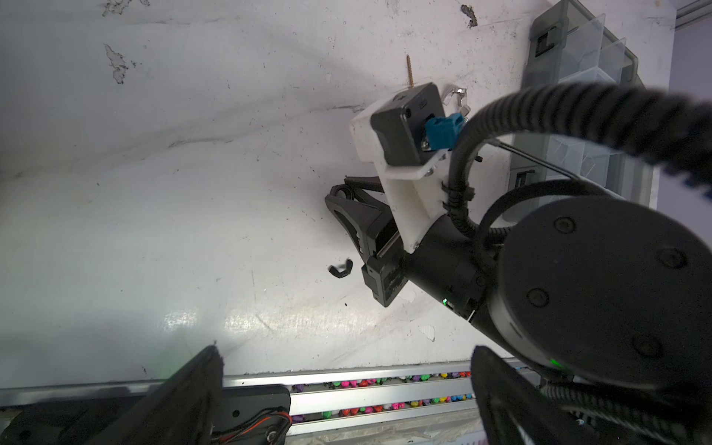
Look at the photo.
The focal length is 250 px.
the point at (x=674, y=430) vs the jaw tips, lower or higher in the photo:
lower
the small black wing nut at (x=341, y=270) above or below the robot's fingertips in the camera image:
above
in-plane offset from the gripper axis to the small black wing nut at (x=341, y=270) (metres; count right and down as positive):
[-0.006, 0.082]
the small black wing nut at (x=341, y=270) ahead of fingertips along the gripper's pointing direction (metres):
0.161
